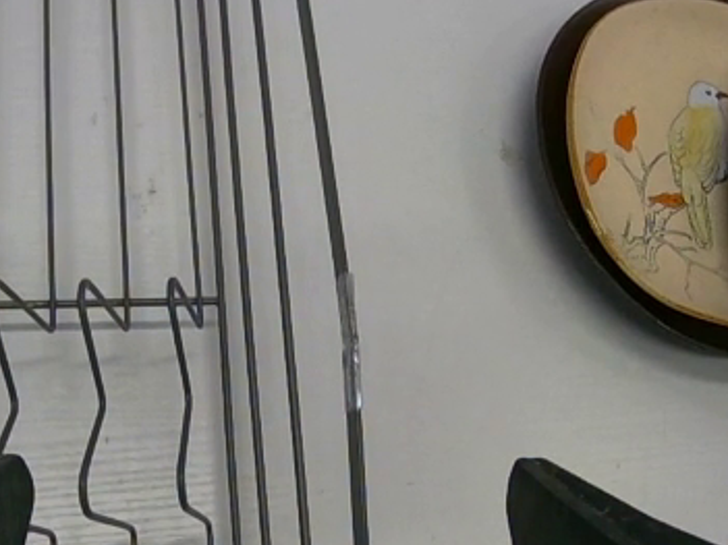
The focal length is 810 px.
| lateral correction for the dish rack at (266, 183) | left: 1.1 cm |
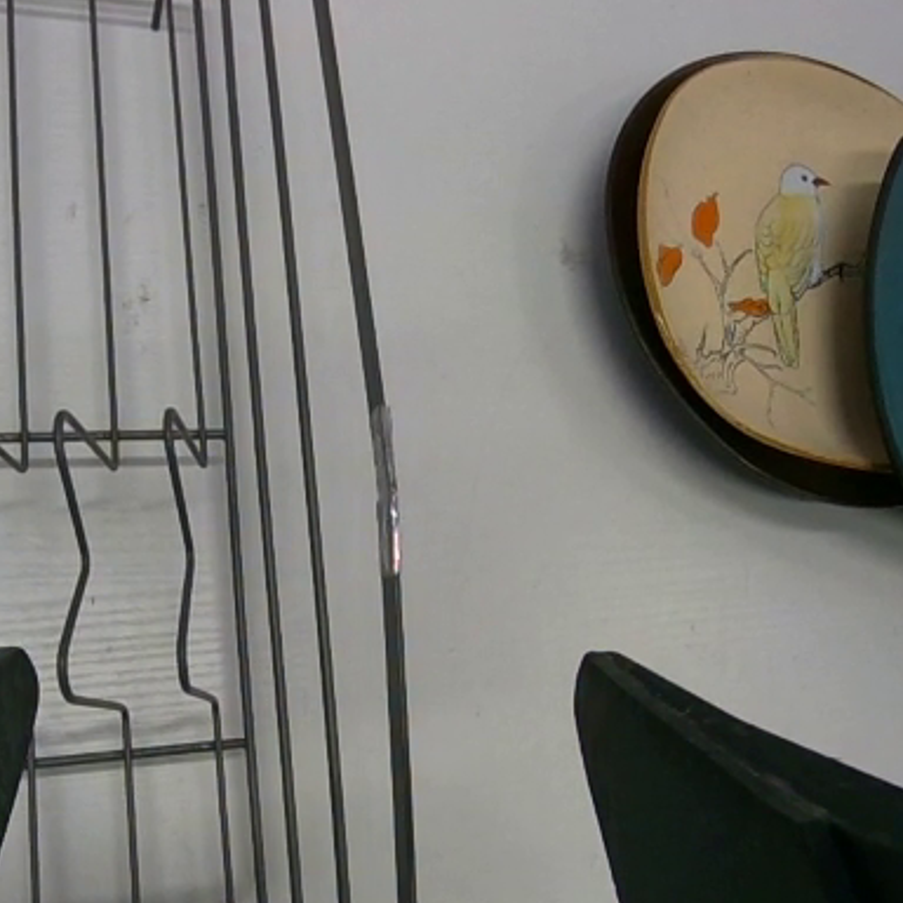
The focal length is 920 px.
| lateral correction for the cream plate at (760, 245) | right: 19.4 cm |
